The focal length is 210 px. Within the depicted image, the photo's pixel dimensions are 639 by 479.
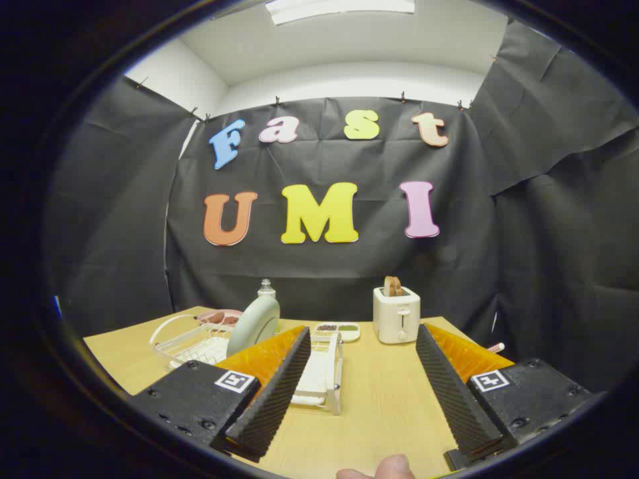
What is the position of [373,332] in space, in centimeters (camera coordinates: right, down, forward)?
(16.6, 36.1, 64.0)

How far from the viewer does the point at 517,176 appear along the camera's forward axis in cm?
58.1

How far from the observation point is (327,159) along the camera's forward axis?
0.992 metres

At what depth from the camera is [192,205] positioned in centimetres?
103.2

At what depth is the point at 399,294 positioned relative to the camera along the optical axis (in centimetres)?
62.3

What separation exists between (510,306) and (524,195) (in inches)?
23.41

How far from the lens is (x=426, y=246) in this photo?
867mm

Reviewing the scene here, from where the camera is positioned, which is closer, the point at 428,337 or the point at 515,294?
the point at 428,337

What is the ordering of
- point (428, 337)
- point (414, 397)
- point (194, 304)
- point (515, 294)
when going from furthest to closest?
point (194, 304), point (515, 294), point (414, 397), point (428, 337)

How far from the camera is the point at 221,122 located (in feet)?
3.658

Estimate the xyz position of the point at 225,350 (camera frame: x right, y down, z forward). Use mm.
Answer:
(-284, 339, 474)

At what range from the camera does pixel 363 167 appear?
965 mm

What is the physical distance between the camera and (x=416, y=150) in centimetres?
91.4

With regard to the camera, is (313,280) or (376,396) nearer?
(376,396)

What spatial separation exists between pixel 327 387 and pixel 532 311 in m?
0.884

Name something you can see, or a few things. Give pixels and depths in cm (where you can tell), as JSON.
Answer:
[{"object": "plate", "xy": [253, 325]}, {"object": "dish rack", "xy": [190, 343]}, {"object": "table", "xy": [373, 400], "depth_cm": 26.9}]

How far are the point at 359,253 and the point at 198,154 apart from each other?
3.970 feet

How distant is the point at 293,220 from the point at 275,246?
6.24 inches
